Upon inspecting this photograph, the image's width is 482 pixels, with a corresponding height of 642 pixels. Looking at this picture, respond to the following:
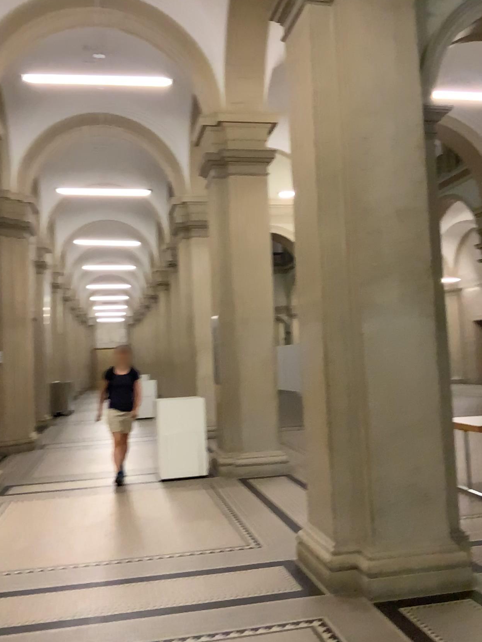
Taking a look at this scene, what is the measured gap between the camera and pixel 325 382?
13.7 feet

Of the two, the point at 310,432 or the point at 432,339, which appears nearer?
the point at 432,339

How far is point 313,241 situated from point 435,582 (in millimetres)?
2313

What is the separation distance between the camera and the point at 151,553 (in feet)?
15.6

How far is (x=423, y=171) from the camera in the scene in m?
4.22

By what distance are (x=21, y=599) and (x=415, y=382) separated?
289 centimetres

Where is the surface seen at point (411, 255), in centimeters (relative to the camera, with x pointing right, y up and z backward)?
(113, 43, -408)

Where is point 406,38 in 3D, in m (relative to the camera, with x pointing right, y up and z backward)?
(1.13, 1.94, -4.22)

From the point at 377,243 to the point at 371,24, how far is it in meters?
1.50

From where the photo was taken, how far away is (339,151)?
4.19m

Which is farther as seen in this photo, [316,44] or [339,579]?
[316,44]

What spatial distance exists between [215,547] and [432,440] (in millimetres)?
1887

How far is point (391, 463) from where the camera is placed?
156 inches

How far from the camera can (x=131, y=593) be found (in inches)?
157

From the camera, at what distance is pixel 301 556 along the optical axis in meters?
4.36

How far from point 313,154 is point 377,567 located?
2.77 meters

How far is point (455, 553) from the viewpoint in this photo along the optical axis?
3930mm

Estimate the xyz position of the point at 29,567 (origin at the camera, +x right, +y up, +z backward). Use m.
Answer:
(-1.55, -1.82, -4.56)

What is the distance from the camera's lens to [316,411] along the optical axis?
167 inches

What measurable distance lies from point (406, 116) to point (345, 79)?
1.60 feet
